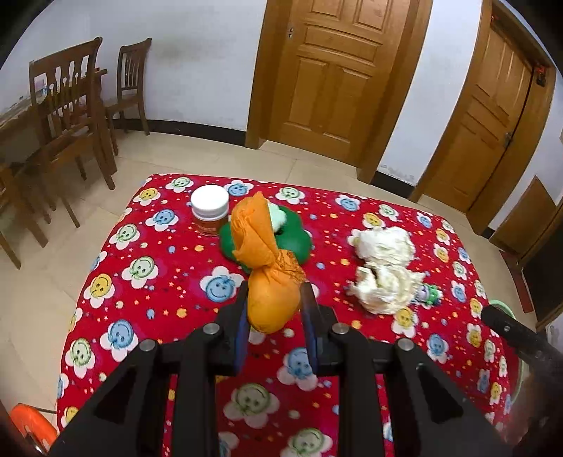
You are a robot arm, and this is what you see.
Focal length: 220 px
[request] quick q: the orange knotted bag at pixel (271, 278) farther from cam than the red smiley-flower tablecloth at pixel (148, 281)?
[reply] no
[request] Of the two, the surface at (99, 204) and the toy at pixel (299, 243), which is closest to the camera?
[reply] The toy at pixel (299, 243) is nearer.
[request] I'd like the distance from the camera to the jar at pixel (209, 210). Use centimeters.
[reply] Around 20.5cm.
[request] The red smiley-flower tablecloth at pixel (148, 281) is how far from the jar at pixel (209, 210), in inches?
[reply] roughly 3.7in
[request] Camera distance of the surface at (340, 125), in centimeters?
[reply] Approximately 144.2cm.
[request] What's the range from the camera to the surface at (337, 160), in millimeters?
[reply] Depth: 1640mm.
